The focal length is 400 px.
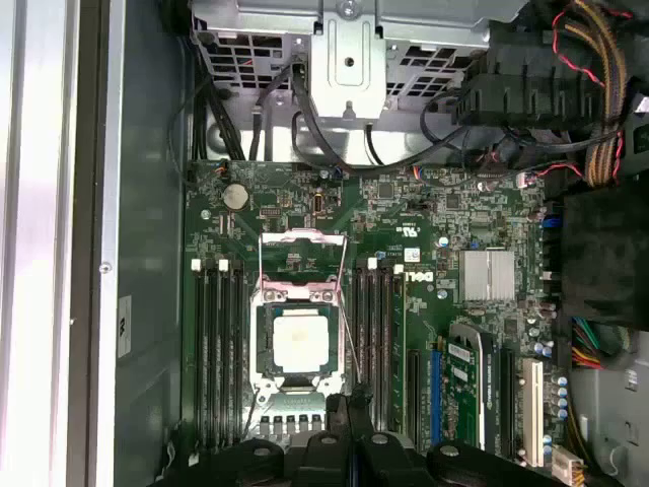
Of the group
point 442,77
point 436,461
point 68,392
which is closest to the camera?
point 436,461

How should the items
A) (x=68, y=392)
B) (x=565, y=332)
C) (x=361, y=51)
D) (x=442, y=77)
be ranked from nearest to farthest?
(x=68, y=392), (x=361, y=51), (x=442, y=77), (x=565, y=332)

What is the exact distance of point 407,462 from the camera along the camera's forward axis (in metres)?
0.097

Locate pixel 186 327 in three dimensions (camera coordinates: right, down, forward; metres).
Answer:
(-0.108, 0.061, 0.315)

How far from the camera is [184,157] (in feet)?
0.957

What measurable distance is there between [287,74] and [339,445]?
25.4 cm

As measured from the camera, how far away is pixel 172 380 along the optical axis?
0.301 metres

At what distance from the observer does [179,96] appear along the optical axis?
10.89 inches

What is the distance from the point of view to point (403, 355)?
1.086 feet

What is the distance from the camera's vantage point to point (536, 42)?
254 mm

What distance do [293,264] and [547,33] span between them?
234 millimetres

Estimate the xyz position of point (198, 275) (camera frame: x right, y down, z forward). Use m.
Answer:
(-0.097, 0.021, 0.312)

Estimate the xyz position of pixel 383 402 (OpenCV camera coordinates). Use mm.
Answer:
(50, 126, 329)

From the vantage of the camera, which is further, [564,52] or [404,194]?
[404,194]

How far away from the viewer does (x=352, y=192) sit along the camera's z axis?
0.331 metres

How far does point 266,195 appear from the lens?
32.0 cm

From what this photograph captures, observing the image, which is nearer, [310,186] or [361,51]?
[361,51]

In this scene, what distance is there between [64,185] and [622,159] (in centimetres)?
32.8

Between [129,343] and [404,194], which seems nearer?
[129,343]

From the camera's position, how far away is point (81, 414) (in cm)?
16.1

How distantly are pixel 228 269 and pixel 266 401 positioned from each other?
110 millimetres

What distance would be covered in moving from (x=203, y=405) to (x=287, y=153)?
0.695ft

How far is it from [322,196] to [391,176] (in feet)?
0.202
